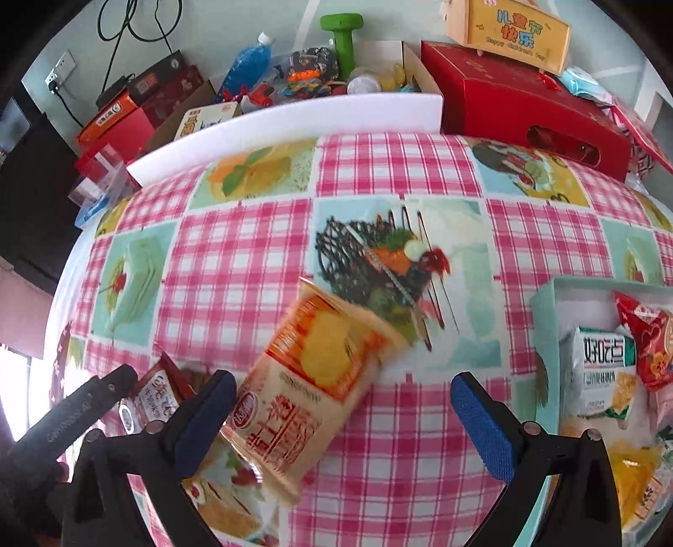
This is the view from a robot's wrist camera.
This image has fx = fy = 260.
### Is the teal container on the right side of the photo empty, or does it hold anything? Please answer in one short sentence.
It holds several packaged items.

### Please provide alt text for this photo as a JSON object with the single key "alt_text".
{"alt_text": "A robotic gripper over a table with a pink checked, food-patterned covering, with a packaged snack in the middle and boxes of assorted items around it."}

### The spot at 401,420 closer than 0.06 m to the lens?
No.

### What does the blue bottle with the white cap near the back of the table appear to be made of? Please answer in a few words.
Translucent plastic

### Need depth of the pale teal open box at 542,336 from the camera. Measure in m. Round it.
0.11

